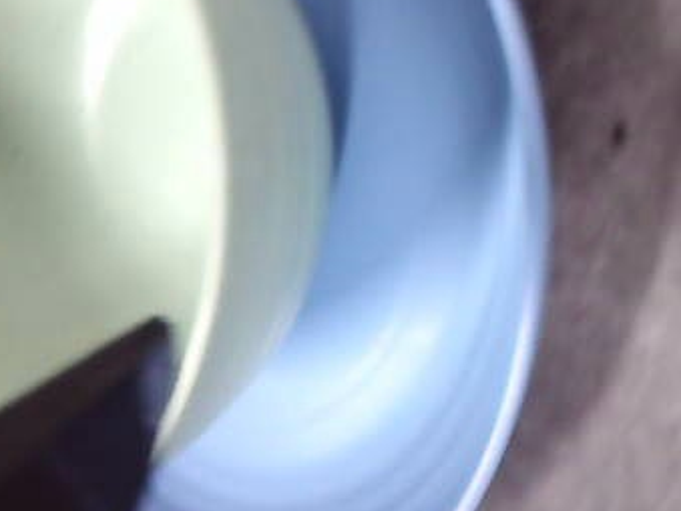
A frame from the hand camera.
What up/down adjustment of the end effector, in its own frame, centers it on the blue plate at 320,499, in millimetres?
78 down
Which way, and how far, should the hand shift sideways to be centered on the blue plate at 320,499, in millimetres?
28 left
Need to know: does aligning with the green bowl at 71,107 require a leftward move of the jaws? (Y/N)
Y
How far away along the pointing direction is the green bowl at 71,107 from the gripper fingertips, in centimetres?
11.9
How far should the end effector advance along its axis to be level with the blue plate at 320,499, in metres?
0.053
